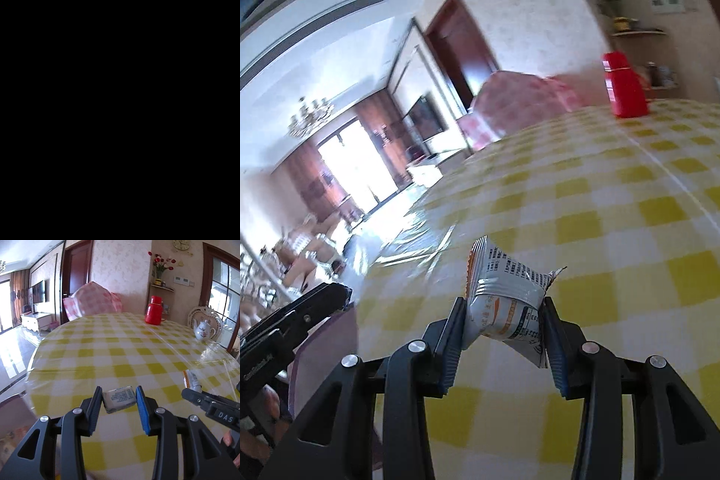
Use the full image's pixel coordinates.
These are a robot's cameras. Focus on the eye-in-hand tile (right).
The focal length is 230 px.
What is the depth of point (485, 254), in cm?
11.4
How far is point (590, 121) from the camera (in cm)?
68.2
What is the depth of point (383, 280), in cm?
37.8
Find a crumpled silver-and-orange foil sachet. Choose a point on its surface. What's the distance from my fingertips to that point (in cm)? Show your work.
Where the fingertips would meet: at (505, 310), depth ~ 12.9 cm
Crumpled silver-and-orange foil sachet: at (508, 301), depth ~ 9.9 cm
Forward = object depth - fingertip depth = 9.9 - 12.9 = -3.0 cm
Right of the fingertips ~ 0.1 cm
Down from the fingertips ~ -1.2 cm
Distance = sqrt(forward**2 + right**2 + down**2) = sqrt((-3.0)**2 + 0.1**2 + (-1.2)**2) = 3.2 cm
